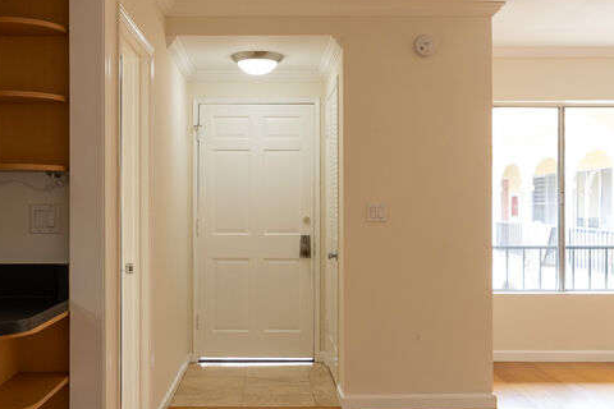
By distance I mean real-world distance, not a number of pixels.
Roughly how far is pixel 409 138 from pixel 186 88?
189 centimetres

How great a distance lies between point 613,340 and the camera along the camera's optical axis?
5.93 metres

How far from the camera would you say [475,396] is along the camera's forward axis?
4456 mm

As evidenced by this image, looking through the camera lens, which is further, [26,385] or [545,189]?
[545,189]

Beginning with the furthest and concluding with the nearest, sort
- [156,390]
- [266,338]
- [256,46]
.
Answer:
[266,338]
[256,46]
[156,390]

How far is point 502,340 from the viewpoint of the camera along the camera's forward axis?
588 cm

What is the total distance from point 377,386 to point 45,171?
101 inches

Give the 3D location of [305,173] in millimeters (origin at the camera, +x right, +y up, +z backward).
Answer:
(-26, 241, -5609)

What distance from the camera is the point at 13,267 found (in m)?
2.64

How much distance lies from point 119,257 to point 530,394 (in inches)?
125

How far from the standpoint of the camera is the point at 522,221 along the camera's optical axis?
6068mm

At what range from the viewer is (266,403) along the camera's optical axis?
4481 mm

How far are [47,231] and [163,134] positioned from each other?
1.58m

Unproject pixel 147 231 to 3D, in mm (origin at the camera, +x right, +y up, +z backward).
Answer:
(-811, -140, -3614)

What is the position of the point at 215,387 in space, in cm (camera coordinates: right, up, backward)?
(-62, -124, -484)

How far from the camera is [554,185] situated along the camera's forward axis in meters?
6.04

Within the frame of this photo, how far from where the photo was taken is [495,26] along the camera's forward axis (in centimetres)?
515

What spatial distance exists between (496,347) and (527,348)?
24cm

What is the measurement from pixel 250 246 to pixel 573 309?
8.57 feet

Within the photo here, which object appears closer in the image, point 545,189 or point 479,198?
point 479,198

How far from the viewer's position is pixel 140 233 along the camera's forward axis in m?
3.58

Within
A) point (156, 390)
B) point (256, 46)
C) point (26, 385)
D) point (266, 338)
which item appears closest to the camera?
point (26, 385)
